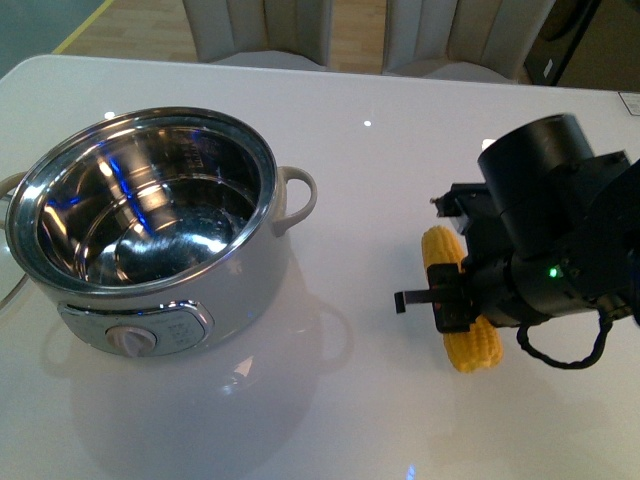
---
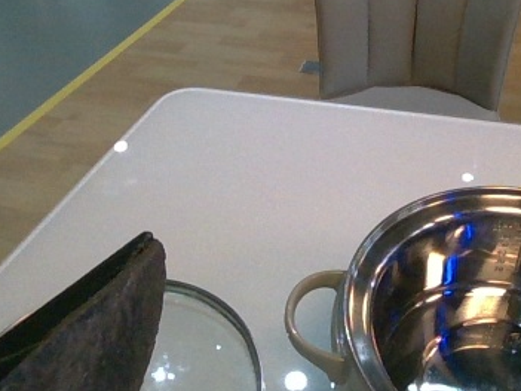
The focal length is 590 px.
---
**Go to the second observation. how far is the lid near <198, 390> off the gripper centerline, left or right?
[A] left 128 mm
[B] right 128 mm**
A

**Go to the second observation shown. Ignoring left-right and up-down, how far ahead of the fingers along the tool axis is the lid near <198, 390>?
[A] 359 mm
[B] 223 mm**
B

